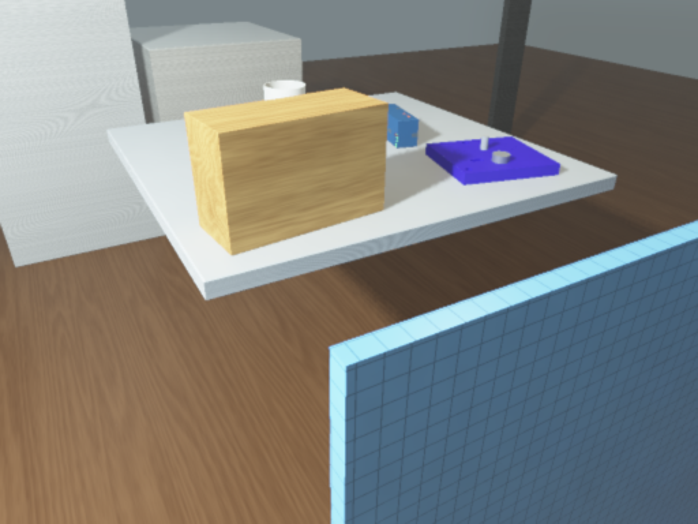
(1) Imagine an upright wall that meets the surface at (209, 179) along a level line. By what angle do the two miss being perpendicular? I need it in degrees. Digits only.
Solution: 90
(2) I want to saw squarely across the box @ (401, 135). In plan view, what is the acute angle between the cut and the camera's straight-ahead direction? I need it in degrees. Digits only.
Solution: 73
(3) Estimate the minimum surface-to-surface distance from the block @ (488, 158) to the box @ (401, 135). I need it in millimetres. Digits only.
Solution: 47
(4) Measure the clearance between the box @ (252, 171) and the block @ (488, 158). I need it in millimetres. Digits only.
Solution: 181
